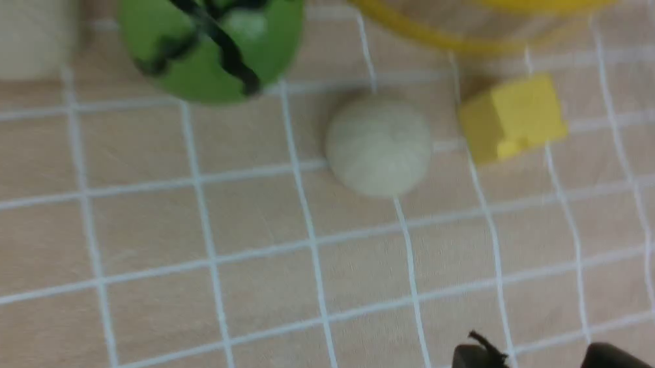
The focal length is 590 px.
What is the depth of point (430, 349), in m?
0.294
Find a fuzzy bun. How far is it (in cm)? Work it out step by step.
Location: (378, 144)
Edge pixels: (324, 137), (431, 156)
Size in the image = √((431 − 324)² + (156 − 137)²) = 109 px
Real size ≈ 5.0 cm
Depth = focal length × real size / size in the image = 590 × 5.0 / 109 = 27.1 cm
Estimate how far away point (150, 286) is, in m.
0.260
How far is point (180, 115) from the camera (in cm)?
27.0
